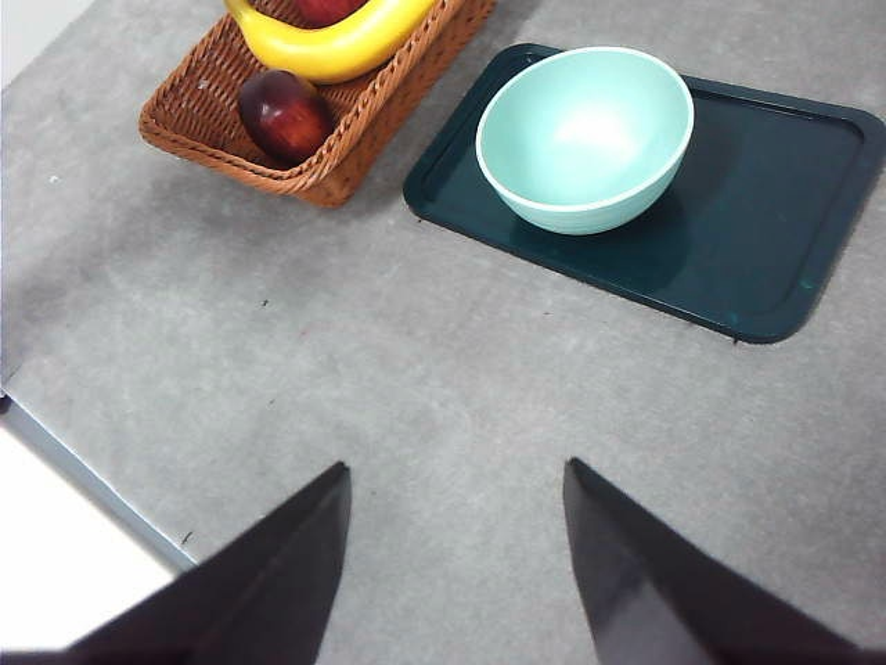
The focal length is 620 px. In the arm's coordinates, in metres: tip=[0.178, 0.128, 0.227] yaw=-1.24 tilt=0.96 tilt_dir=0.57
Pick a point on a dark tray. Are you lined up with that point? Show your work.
Dark tray: at (734, 252)
Where the gripper would land if lowered straight down: (594, 618)
Gap right in the image ≈ 0.099 m
Gap up in the image ≈ 0.183 m
Image right, in the arm's axes = (cos(yaw), sin(yaw)) = (cos(-1.24), sin(-1.24)) = (0.325, -0.946)
Image up, in the arm's axes = (-sin(yaw), cos(yaw)) = (0.946, 0.325)
Move = gap right * image right + gap up * image up = 0.099 * (0.325, -0.946) + 0.183 * (0.946, 0.325) = (0.205, -0.034) m
Target = tip + move = (0.178, 0.128) + (0.205, -0.034) = (0.383, 0.094) m
Length of the move = sqrt(0.205^2 + (-0.034)^2) = 0.208 m
Lined up (within 0.02 m)? 0.208 >= 0.02, so no
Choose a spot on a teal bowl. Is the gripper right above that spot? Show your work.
Teal bowl: at (583, 137)
Where the gripper would land if lowered straight down: (594, 618)
Gap right in the image ≈ 0.028 m
Gap up in the image ≈ 0.280 m
Image right, in the arm's axes = (cos(yaw), sin(yaw)) = (cos(-1.24), sin(-1.24)) = (0.325, -0.946)
Image up, in the arm's axes = (-sin(yaw), cos(yaw)) = (0.946, 0.325)
Move = gap right * image right + gap up * image up = 0.028 * (0.325, -0.946) + 0.280 * (0.946, 0.325) = (0.274, 0.065) m
Target = tip + move = (0.178, 0.128) + (0.274, 0.065) = (0.452, 0.193) m
Length of the move = sqrt(0.274^2 + 0.065^2) = 0.282 m
Lined up (within 0.02 m)? 0.282 >= 0.02, so no
